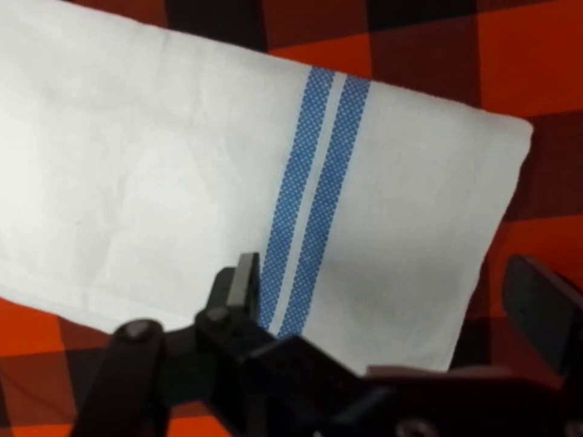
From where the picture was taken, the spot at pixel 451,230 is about 0.183 m away.
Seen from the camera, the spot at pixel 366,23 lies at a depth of 0.175 m.
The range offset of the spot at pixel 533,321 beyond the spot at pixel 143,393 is 0.052 m.
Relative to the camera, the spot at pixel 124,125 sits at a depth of 0.195 m.
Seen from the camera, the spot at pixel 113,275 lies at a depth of 0.209 m.
